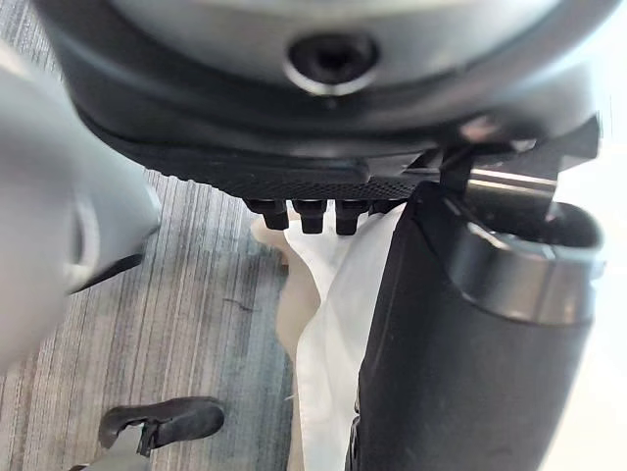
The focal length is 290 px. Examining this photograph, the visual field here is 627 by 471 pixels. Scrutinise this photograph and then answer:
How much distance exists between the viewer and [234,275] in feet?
1.89

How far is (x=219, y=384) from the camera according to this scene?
567 millimetres

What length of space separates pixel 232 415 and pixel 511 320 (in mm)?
651

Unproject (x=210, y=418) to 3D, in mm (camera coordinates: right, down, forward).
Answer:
(-211, 302, 530)

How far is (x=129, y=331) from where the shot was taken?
0.53m

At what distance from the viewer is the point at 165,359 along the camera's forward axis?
1.778 ft

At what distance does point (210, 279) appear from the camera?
1.844ft

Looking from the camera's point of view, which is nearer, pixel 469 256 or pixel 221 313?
pixel 469 256

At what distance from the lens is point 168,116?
1.97 inches

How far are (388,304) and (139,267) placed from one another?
58.6 cm

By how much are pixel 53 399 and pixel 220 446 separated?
0.30 metres

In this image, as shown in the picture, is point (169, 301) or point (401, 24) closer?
point (401, 24)

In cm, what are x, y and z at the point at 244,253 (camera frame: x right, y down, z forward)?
(-16.3, 0.4, 58.0)

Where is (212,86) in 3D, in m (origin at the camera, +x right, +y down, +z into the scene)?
(-0.017, -0.025, 0.044)

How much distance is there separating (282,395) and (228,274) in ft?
0.90

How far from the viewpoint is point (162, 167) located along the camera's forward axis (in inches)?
2.59

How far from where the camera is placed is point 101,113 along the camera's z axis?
52 mm

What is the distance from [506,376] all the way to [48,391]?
28.33 inches

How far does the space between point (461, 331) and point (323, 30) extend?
4.7 cm

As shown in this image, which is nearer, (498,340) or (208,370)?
(498,340)

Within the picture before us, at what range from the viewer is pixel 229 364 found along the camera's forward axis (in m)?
0.57
